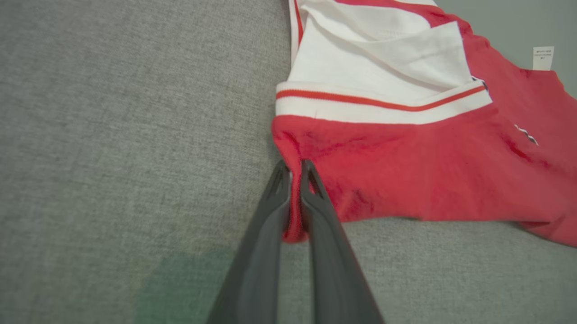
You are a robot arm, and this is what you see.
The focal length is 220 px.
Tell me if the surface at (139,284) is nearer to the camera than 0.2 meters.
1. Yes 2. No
1.
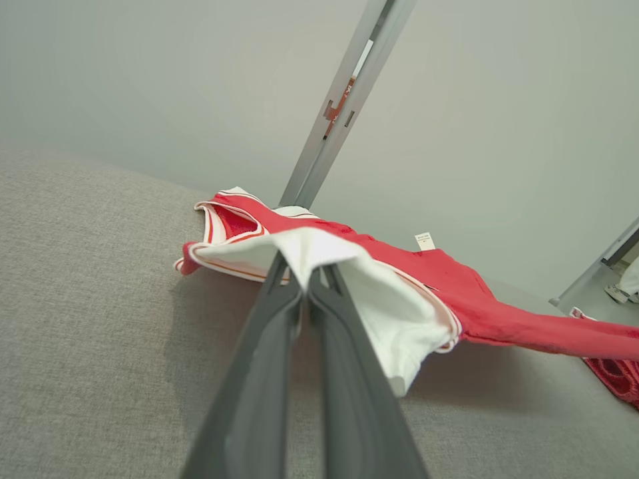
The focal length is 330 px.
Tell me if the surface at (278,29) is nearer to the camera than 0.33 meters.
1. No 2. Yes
1.
